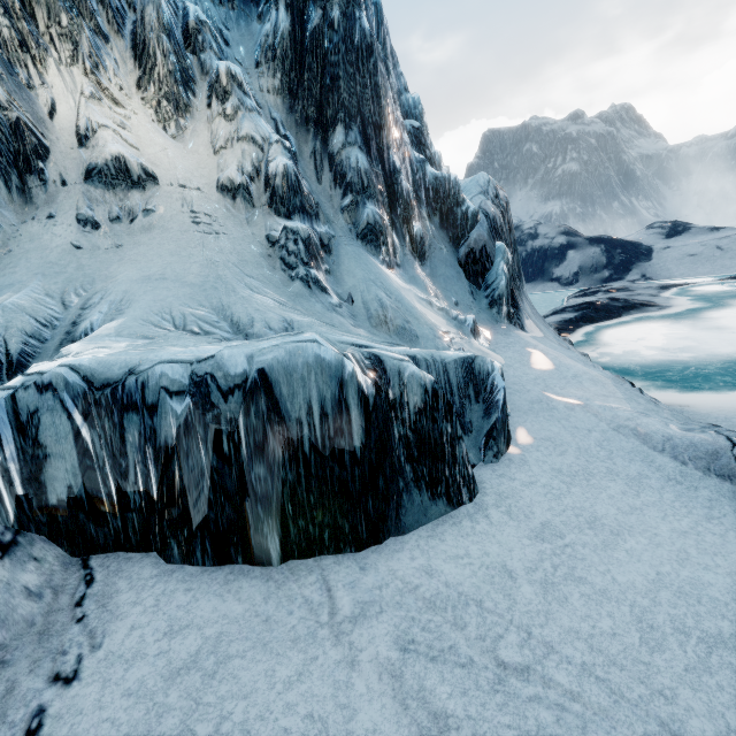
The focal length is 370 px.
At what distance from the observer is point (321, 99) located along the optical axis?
7.12 m

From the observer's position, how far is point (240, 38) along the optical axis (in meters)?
7.52

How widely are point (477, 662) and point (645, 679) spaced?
1.01 meters

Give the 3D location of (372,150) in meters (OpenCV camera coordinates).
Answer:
(0.08, -4.41, 7.45)

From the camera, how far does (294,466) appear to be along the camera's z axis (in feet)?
7.59

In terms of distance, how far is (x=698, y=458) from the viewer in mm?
4160

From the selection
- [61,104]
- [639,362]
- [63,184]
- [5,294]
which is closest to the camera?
[5,294]

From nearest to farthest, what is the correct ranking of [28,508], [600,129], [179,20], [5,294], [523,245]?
[28,508] → [5,294] → [179,20] → [523,245] → [600,129]

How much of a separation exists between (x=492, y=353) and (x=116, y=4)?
8.63 metres

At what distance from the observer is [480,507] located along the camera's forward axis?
317 cm

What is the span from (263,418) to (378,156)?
23.5ft

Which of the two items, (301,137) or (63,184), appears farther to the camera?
(301,137)

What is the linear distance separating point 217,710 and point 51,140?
6412mm

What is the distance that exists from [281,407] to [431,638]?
63.5 inches

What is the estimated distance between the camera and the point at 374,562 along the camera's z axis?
251 centimetres

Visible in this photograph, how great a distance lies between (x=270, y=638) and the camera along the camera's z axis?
200 cm

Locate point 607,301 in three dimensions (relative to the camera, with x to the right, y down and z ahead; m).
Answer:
(12.01, -3.31, 18.44)

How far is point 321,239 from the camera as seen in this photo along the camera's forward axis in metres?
6.07

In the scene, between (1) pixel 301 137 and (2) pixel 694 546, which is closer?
(2) pixel 694 546

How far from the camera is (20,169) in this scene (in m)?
4.46

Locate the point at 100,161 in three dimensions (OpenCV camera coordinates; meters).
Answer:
(-3.54, -2.73, 4.87)

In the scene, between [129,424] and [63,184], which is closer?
[129,424]

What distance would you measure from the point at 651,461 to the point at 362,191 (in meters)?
6.20
